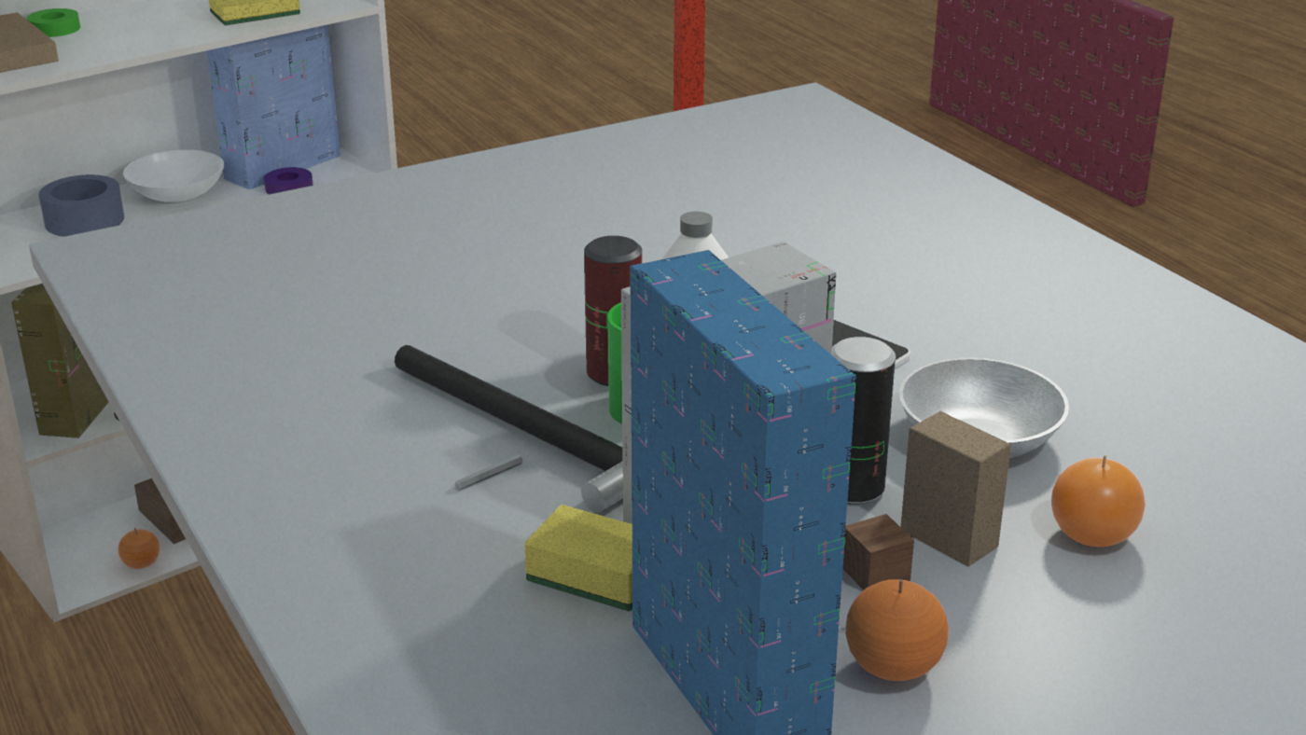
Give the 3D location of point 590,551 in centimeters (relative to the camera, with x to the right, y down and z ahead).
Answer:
(-4.7, 14.0, 128.3)

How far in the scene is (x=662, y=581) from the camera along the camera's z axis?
1.18 m

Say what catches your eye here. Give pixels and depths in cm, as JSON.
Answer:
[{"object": "hammer", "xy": [525, 421], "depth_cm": 148.6}, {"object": "sponge", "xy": [583, 557], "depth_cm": 127.7}]

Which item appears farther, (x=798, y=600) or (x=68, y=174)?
(x=68, y=174)

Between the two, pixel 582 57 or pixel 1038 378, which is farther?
pixel 582 57

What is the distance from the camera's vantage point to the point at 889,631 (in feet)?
3.85

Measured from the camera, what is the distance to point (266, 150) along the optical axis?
8.144 feet

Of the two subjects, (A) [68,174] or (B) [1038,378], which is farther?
(A) [68,174]

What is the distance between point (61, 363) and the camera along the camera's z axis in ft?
7.62

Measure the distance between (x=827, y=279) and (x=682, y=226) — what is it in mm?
291

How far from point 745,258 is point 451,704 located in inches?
15.95

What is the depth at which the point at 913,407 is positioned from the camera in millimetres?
1497

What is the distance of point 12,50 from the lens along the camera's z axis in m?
2.15

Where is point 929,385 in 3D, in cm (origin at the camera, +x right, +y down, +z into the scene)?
(24.9, 1.6, 152.3)

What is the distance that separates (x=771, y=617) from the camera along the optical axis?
3.442 ft

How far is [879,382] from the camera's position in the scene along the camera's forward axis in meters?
1.34

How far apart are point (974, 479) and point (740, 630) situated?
0.976 ft

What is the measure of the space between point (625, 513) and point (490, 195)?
694 millimetres
